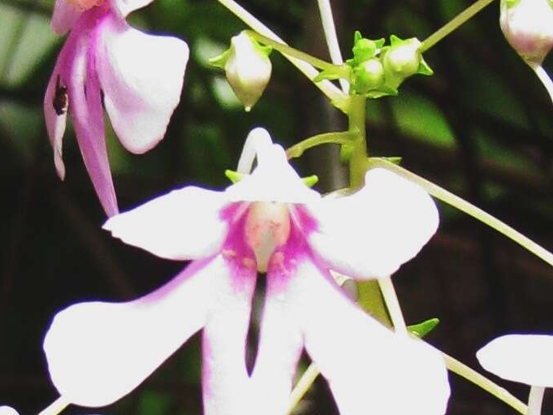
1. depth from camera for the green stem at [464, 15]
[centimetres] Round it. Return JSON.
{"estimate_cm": 22}
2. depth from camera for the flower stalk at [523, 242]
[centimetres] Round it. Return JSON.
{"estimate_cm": 22}
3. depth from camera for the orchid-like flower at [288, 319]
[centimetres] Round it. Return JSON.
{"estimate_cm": 20}
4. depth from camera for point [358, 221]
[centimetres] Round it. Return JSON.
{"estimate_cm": 20}
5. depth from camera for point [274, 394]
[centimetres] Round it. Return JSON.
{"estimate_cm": 20}
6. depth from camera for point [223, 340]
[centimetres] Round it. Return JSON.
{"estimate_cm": 20}
